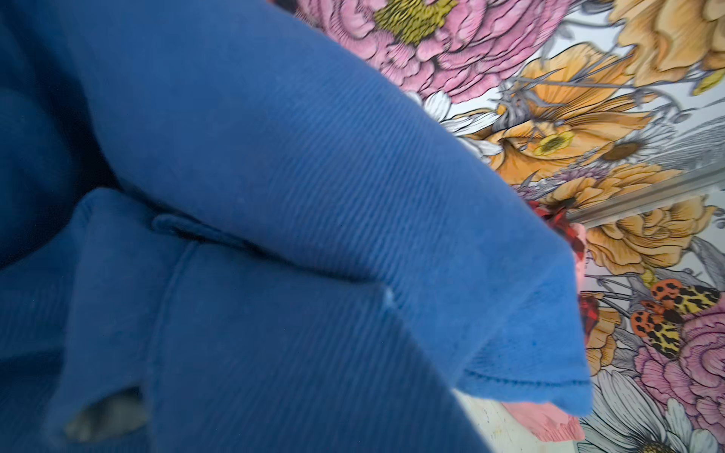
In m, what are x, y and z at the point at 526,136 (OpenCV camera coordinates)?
(0.311, -0.139, 0.460)

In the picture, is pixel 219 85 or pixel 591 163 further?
pixel 591 163

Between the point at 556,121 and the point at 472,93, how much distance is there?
171 millimetres

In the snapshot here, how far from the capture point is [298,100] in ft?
0.239

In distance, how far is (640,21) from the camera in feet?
0.983

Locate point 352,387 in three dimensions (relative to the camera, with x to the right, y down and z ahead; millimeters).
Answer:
(-1, 35, 57)

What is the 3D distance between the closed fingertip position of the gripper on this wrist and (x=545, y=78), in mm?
452

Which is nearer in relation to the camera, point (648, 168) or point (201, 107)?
point (201, 107)

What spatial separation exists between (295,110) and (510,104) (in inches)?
17.57

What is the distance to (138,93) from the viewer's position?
0.237 ft

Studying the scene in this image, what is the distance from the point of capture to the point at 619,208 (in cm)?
63.6

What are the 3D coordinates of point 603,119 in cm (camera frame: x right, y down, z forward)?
(41.8, -15.5, 42.5)

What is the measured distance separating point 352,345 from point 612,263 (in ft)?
2.876

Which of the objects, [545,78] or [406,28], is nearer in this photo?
[406,28]

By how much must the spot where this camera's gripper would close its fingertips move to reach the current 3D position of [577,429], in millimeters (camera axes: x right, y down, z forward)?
(430, 327, 394)

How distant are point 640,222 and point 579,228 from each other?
11.3cm

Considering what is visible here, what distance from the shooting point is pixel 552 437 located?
1.655 feet

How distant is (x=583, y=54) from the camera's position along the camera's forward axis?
33.3cm

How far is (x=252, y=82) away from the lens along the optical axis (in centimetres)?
7.2

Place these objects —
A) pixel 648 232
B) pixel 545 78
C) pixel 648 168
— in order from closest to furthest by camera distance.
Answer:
pixel 545 78 < pixel 648 168 < pixel 648 232

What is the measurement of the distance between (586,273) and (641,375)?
224mm

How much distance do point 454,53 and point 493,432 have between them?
2.045 ft

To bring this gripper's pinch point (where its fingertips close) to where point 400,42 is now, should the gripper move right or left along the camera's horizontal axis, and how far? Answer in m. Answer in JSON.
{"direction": "right", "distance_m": 0.060}

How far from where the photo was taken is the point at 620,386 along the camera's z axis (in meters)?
0.588

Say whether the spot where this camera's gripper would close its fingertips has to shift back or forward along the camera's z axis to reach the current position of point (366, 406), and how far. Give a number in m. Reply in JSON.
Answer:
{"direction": "back", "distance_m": 0.038}

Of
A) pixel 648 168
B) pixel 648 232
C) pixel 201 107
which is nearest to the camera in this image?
pixel 201 107

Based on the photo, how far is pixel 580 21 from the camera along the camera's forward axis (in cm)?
30.1
